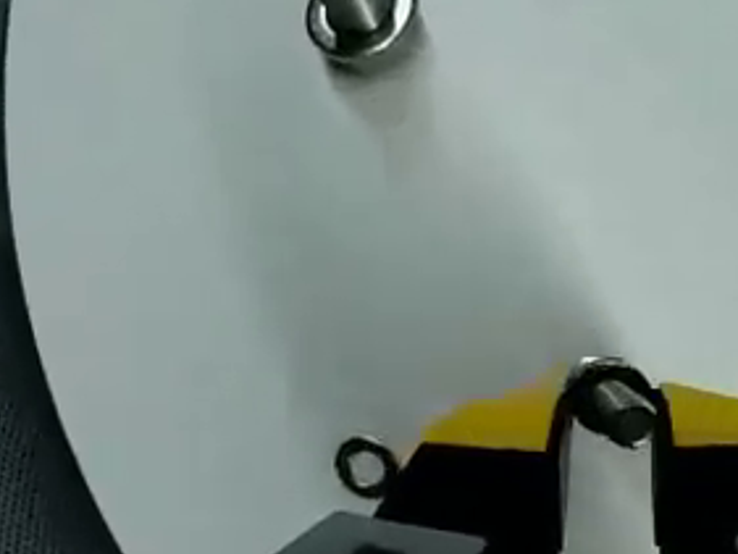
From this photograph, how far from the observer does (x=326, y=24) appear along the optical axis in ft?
0.53

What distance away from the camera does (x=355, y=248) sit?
16.7 cm

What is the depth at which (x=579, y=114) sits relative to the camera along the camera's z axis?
151 millimetres

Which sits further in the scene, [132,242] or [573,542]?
[132,242]

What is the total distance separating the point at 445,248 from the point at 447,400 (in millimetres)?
44

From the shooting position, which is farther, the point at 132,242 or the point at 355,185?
the point at 132,242

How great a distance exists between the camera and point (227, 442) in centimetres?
17.5

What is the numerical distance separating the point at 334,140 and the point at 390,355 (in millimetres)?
67

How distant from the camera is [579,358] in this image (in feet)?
0.48

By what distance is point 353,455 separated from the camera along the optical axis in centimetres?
16.2

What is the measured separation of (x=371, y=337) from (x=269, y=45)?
104mm

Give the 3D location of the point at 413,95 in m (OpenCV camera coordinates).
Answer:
(0.013, -0.055, 0.166)

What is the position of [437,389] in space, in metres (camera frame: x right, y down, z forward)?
(0.018, 0.032, 0.157)

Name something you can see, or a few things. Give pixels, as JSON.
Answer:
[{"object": "small metal washer", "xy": [610, 395]}]

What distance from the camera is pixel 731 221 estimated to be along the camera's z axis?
0.14 meters

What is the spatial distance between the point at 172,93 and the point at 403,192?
0.10 m

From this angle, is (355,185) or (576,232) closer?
(576,232)

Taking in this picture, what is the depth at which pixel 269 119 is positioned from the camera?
0.590ft
